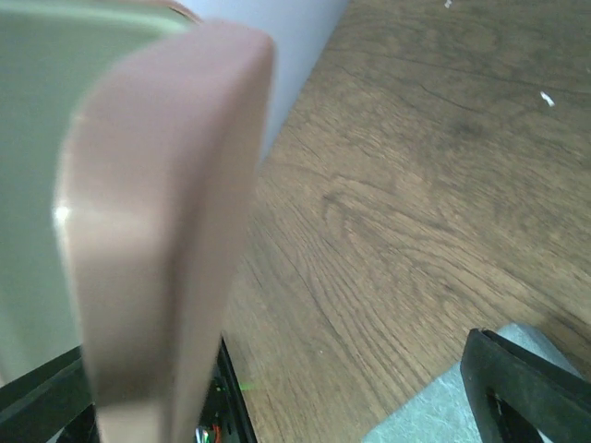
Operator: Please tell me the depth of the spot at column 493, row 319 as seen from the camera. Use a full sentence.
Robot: Measured from the camera, the spot at column 493, row 319 is 264 mm away.
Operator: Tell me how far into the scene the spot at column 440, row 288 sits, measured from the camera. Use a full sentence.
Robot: The camera is separated from the spot at column 440, row 288 by 304 mm.
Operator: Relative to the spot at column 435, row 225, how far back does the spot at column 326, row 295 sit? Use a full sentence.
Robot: The front-to-back separation from the spot at column 435, row 225 back to the spot at column 326, row 295 is 86 mm.
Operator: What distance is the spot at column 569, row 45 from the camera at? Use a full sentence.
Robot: The camera is separated from the spot at column 569, row 45 by 276 mm.
